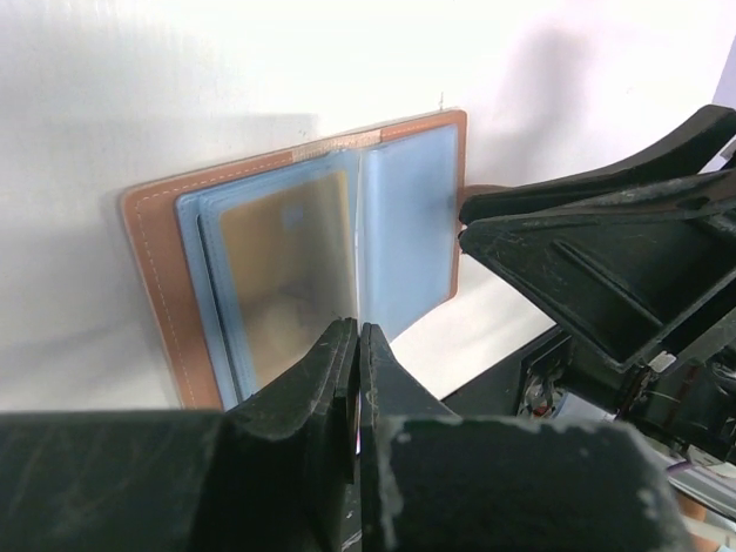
What depth would a depth sensor at the camera report for the spot at <122, 228>? Use cm. I'd estimate 13.5 cm.
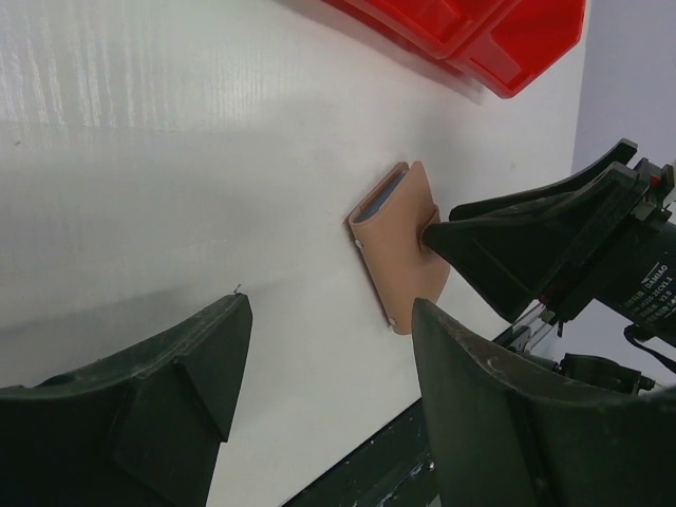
What depth would a depth sensor at the camera report for the spot at <469, 148>? Use cm. I'd estimate 37.3 cm.
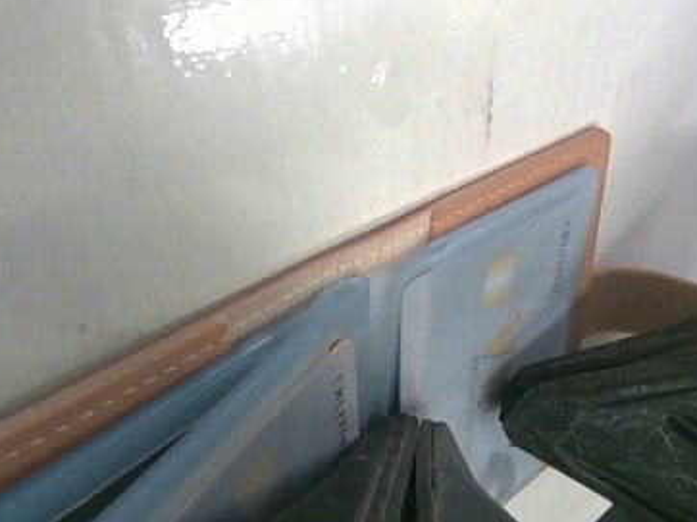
What depth would a depth sensor at the camera report for the spot at <547, 407>? Use cm. I'd estimate 15.7 cm.
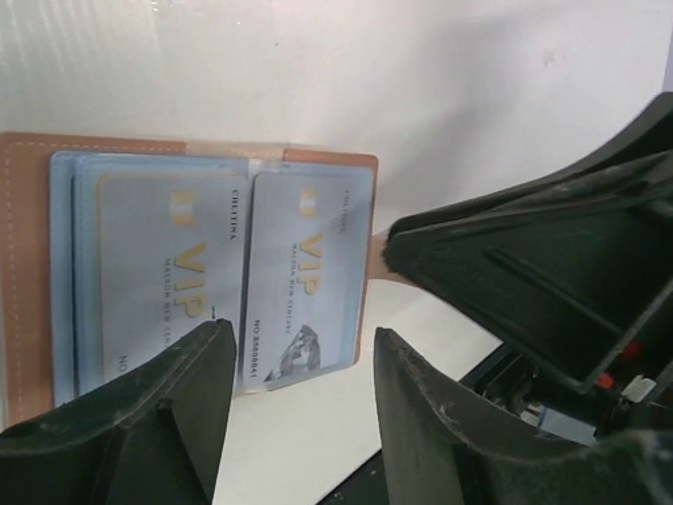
What depth would a depth sensor at the camera report for the spot at <351, 484>? Use cm. I'd estimate 30.2 cm.
